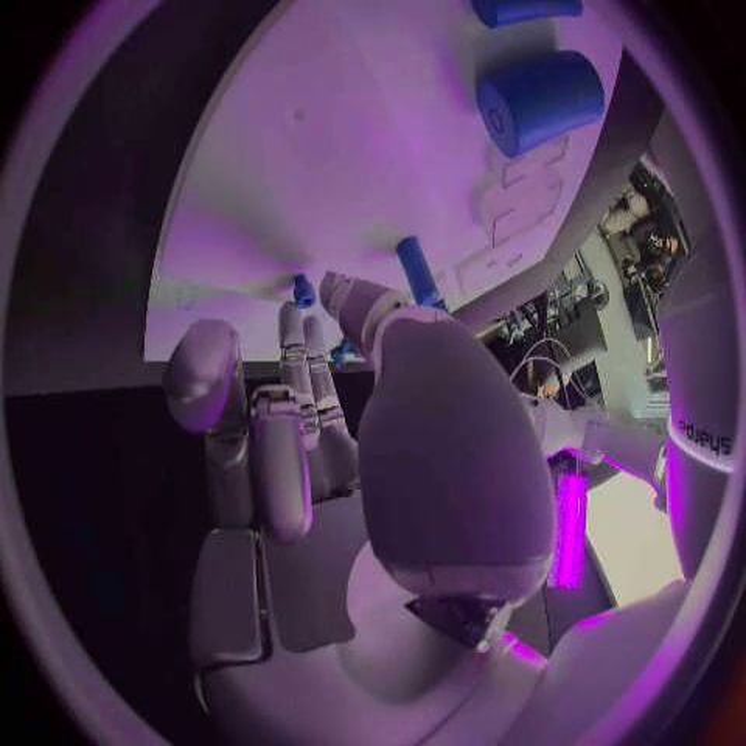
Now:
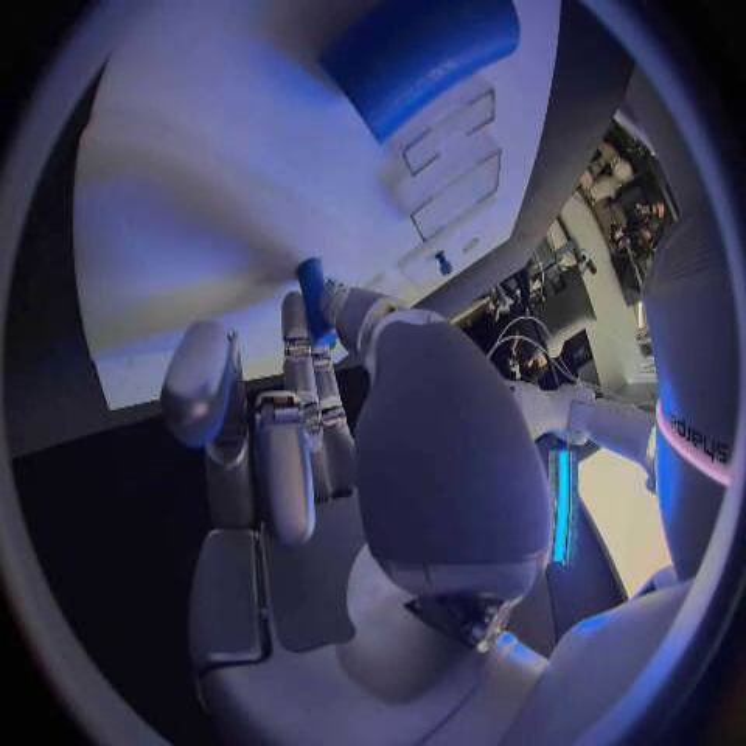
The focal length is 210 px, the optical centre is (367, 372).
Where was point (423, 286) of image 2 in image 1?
[465, 294]
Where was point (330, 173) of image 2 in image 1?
[446, 166]
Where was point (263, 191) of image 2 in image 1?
[396, 160]
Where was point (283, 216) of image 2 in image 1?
[400, 191]
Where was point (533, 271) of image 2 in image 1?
[550, 298]
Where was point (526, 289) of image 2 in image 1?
[543, 314]
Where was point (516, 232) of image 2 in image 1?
[549, 254]
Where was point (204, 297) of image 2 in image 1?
[299, 248]
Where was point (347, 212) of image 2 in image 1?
[443, 205]
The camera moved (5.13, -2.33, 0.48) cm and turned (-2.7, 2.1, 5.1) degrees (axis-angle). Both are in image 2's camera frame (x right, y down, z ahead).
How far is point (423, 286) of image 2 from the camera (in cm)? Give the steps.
In image 1: (465, 294)
Lens distortion: too large to triangulate
Depth by eye ≈ 28.8 cm
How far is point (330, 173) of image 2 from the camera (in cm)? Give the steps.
In image 1: (446, 166)
Lens distortion: too large to triangulate
Depth by eye ≈ 8.5 cm
